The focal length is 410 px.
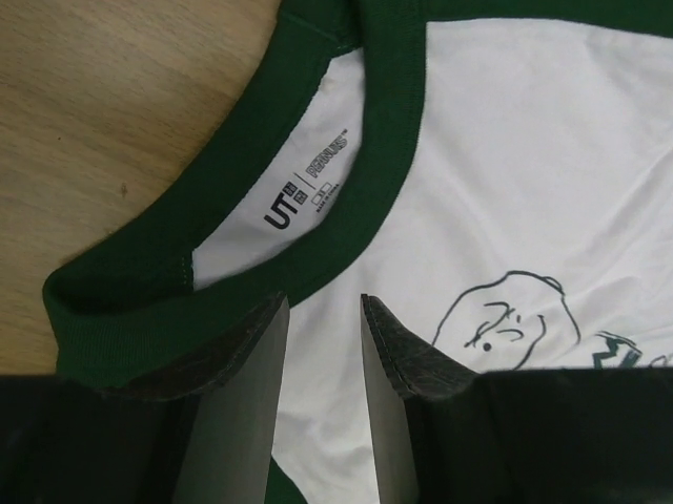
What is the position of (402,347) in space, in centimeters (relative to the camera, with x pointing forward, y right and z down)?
(9.4, 1.4, 2.0)

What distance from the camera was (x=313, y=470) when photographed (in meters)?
0.224

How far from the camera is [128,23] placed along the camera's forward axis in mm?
137

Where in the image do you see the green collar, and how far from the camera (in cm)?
(385, 156), 17.9 cm

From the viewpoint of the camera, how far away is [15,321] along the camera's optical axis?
0.509 ft

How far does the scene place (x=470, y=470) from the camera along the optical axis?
0.043 metres

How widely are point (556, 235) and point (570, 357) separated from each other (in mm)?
88

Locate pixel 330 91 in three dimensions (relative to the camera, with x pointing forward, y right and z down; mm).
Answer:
(165, -4, -67)

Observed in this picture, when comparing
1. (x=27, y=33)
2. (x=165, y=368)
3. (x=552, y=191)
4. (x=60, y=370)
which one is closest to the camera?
(x=165, y=368)

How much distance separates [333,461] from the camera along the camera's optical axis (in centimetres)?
22.7

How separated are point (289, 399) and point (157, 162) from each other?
0.414ft

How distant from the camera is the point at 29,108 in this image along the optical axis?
0.136m

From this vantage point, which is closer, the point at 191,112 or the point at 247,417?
the point at 247,417

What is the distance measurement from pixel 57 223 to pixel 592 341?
30.0cm

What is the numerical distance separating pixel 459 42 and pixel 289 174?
0.301 feet

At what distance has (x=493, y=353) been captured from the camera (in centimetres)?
24.1

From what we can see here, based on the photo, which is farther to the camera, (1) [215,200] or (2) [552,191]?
(2) [552,191]

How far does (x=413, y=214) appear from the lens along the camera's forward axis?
0.639 ft
